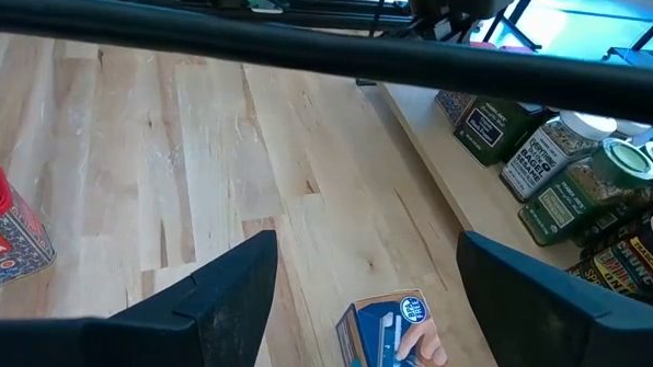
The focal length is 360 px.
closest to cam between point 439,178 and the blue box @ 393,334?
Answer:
The blue box @ 393,334
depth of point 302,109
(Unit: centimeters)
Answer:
46.5 centimetres
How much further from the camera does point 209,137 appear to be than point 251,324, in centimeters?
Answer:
31.7 centimetres
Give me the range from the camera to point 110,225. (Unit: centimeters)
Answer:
31.2 centimetres
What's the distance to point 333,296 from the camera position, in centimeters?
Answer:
31.2 centimetres
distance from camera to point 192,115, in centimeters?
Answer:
41.6 centimetres
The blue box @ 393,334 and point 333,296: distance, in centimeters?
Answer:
8.1 centimetres
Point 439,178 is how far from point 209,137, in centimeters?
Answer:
25.7 centimetres
